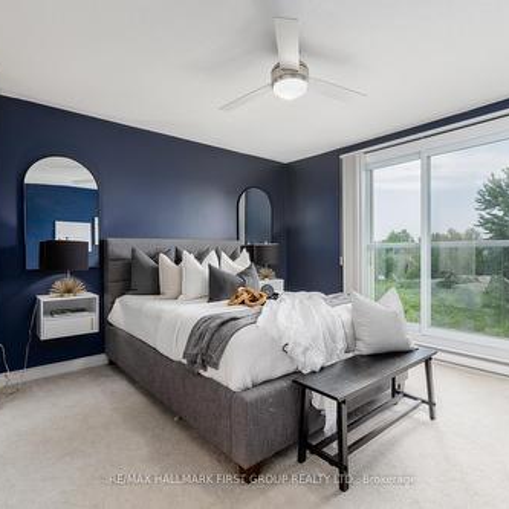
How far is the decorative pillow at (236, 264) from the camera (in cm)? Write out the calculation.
Edges: (219, 261), (250, 261)
Real span ≈ 37.9 cm
Span in pixels = 250 - 219 = 31 px
Focal length ≈ 330 px
Distance from the camera = focal length * real span / span in pixels = 330 * 37.9 / 31 = 403.5 cm
